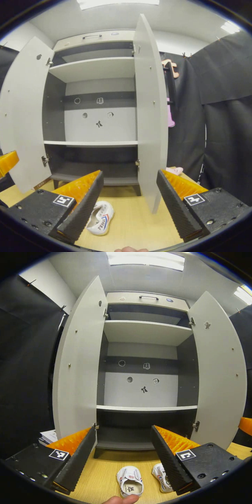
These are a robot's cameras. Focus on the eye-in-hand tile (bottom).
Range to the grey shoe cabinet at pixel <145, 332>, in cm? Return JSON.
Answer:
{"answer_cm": 53.1}
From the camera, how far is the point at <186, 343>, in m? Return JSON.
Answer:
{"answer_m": 0.522}
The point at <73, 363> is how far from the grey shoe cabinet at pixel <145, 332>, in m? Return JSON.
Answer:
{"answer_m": 0.439}
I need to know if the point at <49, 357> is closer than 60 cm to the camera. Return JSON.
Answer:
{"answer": false}
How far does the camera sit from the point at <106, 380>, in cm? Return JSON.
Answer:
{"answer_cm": 66.5}
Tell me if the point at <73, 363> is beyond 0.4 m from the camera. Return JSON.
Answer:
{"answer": false}
